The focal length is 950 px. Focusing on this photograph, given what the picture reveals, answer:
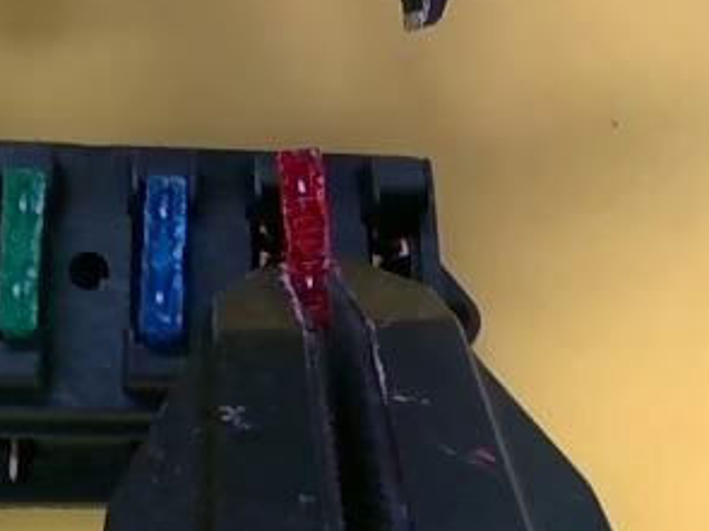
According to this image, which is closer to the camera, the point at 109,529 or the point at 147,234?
the point at 109,529

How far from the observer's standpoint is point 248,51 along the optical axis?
0.162 metres

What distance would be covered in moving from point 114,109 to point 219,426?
99mm

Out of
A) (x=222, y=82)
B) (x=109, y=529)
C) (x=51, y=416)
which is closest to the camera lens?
(x=109, y=529)

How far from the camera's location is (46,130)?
14.9 centimetres

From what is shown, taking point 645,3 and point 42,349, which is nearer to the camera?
point 42,349

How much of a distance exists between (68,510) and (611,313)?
94 millimetres

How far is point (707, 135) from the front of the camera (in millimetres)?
183

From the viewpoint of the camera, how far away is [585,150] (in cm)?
17.3

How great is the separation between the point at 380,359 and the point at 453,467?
0.011 m

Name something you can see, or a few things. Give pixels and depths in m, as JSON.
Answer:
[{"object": "red fuse", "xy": [296, 210], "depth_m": 0.111}]

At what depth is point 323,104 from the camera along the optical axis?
16.2 centimetres

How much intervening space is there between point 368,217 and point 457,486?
7.3 centimetres

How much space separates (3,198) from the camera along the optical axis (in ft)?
0.398

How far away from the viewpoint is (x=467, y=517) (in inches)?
2.49

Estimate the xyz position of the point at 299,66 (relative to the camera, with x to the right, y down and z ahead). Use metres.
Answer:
(-0.010, -0.035, 0.163)

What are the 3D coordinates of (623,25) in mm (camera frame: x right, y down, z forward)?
(50, -46, 184)

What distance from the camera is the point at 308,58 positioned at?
16.4 cm
